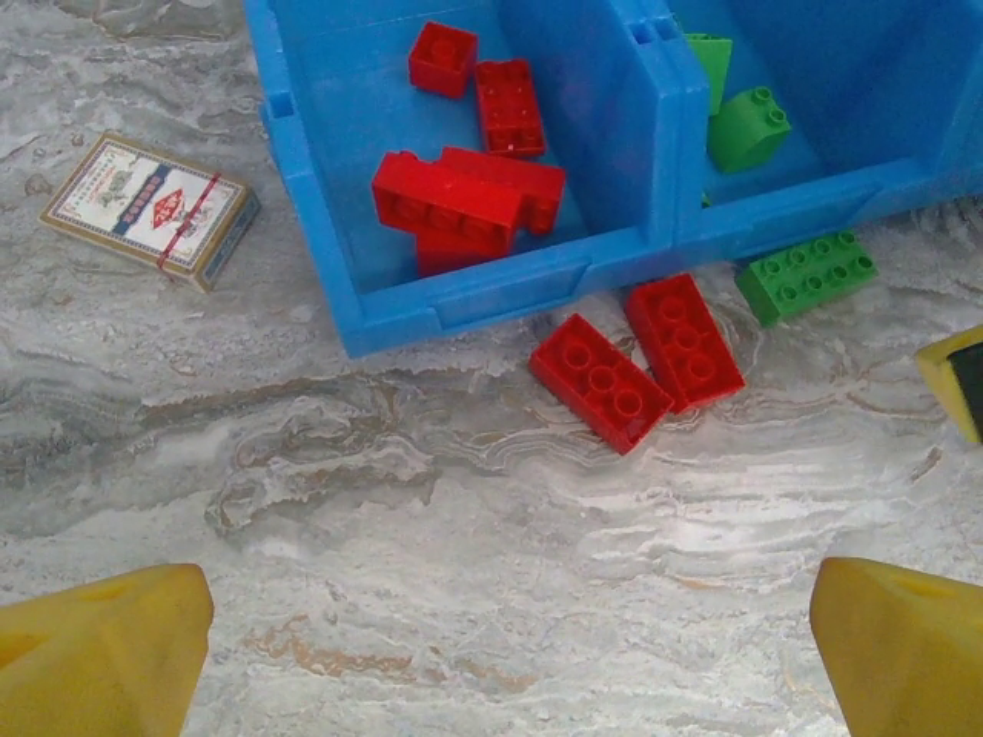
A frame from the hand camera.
Input: How far to the side of the end effector does the blue tray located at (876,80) lie, in centimetres? Number only. Use signs: + is right.
Output: 18.9
Input: How far in front of the tool tip does the small green brick located at (807,275) sit along the tool axis, ignoring sideways offset, in centimetres? Number only.
Output: 23.4
Input: Looking at the wrist feed, should the fingers be moved up or down to point at the blue tray?
Output: up
Input: Is the gripper currently to the right of the small green brick located at (807,275), so that it must move left? (yes/no)
Output: No.
